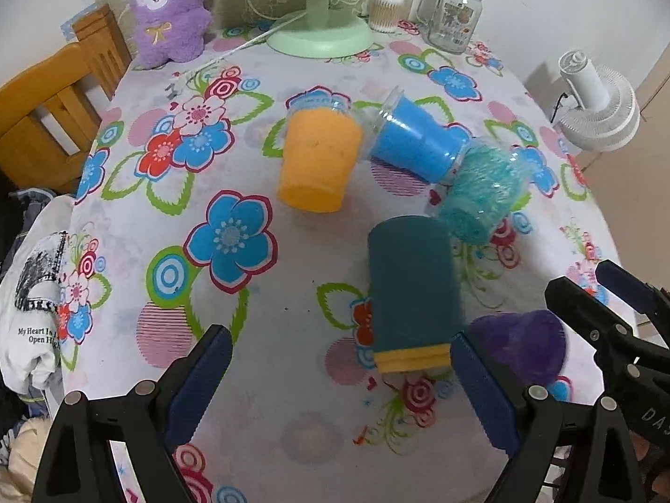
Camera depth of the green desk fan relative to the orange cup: farther.
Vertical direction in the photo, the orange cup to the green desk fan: up.
